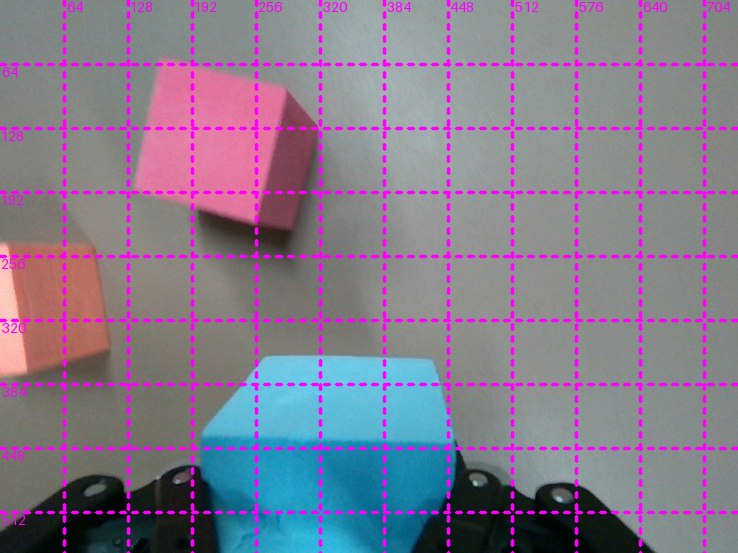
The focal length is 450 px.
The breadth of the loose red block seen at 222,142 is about 8 centimeters.
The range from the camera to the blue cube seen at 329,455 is 10 centimeters.
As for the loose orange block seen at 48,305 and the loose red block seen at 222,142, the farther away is the loose orange block.
